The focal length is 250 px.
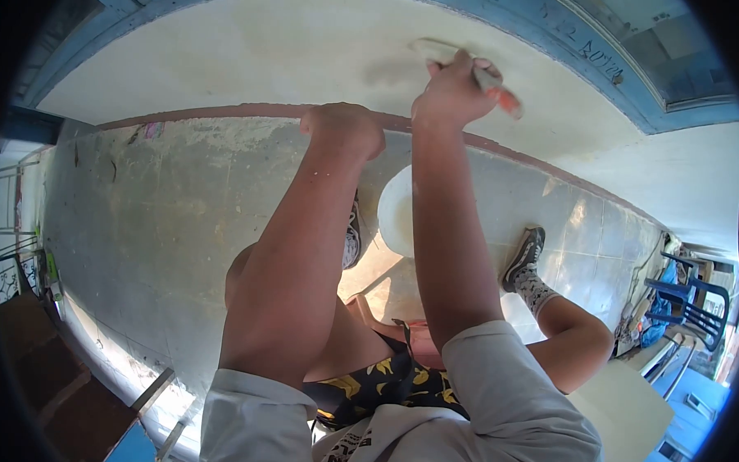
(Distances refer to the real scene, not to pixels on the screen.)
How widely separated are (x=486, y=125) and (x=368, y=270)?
0.499 m

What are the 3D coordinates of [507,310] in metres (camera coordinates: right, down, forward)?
(0.503, 0.290, 0.791)

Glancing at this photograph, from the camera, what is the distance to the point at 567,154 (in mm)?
516

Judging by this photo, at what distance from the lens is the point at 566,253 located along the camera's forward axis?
2.575 ft

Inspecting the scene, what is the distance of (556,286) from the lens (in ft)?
2.584

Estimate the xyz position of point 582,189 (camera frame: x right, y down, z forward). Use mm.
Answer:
(887, -177, 760)

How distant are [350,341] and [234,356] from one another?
18.3cm

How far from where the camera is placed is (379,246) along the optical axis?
714mm

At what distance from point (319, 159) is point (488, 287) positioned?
0.206 meters

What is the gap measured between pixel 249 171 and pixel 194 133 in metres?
0.262

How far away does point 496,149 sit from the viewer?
0.674 metres

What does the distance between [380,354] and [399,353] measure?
0.070 metres

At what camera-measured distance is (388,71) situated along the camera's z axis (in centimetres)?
37.7

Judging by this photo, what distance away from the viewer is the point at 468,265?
0.232 metres

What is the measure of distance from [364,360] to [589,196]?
1.103m

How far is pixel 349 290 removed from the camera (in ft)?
2.333

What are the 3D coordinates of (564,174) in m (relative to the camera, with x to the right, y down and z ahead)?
(0.689, -0.202, 0.679)

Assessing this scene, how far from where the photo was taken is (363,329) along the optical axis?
0.346m
